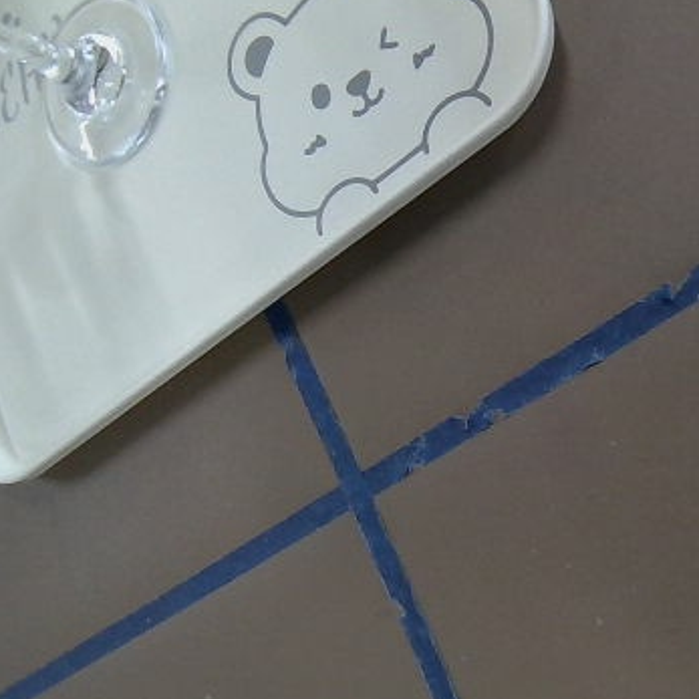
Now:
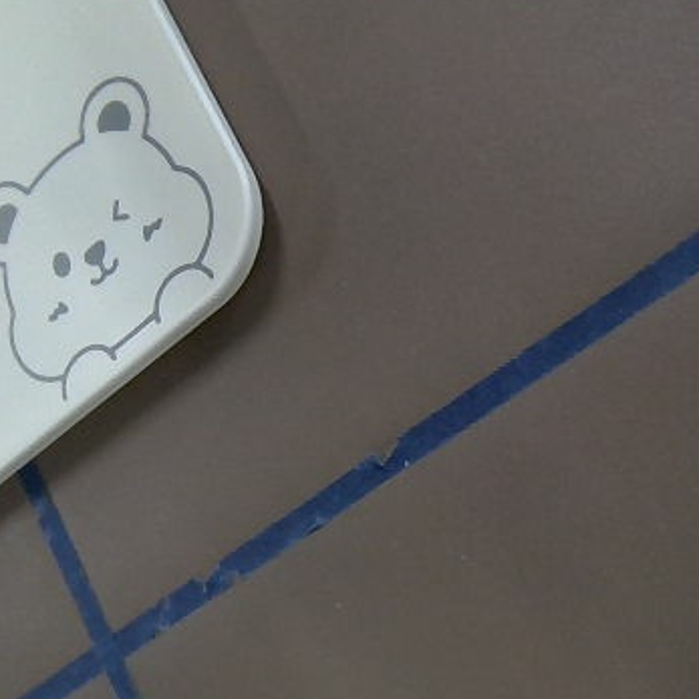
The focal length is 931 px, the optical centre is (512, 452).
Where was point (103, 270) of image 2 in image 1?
[367, 101]
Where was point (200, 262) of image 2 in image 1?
[476, 89]
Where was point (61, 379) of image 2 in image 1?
[316, 214]
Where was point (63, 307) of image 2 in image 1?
[321, 140]
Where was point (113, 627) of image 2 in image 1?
[363, 465]
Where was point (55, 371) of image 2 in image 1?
[310, 206]
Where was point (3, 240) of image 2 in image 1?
[257, 73]
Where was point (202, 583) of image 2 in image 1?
[462, 420]
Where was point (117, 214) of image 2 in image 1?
[385, 42]
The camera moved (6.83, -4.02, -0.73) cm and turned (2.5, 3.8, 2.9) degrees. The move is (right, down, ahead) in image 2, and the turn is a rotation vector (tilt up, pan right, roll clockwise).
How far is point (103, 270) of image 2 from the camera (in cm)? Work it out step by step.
Match in image 1: (367, 101)
Lens distortion: small
Without the rotation = (367, 101) rotated by (-2.5, -3.8, -2.9) degrees = (289, 152)
Disparity in x = 289 - 103 = 186 px
Pixels from centre = 289 - 512 = -223 px
Depth = (focal length * move right - pixels from centre * move ahead) / disparity = (931 * 6.83 - (-223) * (-0.73)) / 186 = (6358.73 - 162.79) / 186 = 6195.94 / 186 = 33.3 cm
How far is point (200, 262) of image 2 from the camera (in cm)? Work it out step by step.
Match in image 1: (476, 89)
Lens distortion: small
Without the rotation = (476, 89) rotated by (-2.5, -3.8, -2.9) degrees = (398, 137)
Disparity in x = 398 - 200 = 198 px
Pixels from centre = 398 - 512 = -114 px
Depth = (focal length * move right - pixels from centre * move ahead) / disparity = (931 * 6.83 - (-114) * (-0.73)) / 198 = (6358.73 - 83.22) / 198 = 6275.51 / 198 = 31.7 cm
